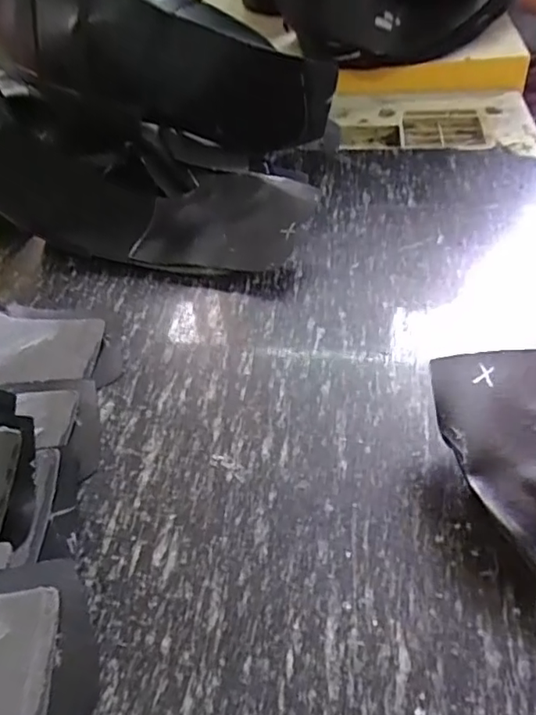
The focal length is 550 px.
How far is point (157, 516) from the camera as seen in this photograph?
9.32 inches

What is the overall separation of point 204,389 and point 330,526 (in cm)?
9.9

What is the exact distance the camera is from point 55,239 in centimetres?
37.4

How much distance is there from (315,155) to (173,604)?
365 mm

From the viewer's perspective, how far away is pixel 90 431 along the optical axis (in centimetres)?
27.1

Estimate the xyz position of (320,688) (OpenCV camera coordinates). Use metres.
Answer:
(0.018, 0.115, 0.186)

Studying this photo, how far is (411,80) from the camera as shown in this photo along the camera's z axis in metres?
0.559

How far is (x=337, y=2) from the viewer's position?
51.2cm

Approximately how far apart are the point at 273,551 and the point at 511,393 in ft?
0.395

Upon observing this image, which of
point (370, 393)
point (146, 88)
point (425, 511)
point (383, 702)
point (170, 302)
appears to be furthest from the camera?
point (146, 88)

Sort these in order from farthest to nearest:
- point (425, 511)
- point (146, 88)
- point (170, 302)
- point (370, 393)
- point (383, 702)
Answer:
point (146, 88) > point (170, 302) > point (370, 393) > point (425, 511) > point (383, 702)

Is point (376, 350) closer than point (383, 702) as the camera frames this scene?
No

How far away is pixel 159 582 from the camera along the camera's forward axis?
21.7 cm

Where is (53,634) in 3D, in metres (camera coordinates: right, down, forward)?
(-0.080, 0.104, 0.201)

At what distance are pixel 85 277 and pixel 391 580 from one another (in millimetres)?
263

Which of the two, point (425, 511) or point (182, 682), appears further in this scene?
point (425, 511)

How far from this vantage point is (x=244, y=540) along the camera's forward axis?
0.742 feet

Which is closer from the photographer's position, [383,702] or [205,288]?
[383,702]

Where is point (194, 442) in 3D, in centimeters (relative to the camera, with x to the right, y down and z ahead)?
(-3.5, 4.1, 26.3)

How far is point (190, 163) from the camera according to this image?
404mm

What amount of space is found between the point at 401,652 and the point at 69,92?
40.1cm

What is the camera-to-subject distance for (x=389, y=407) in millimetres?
268

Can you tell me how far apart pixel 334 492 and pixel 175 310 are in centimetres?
15.2
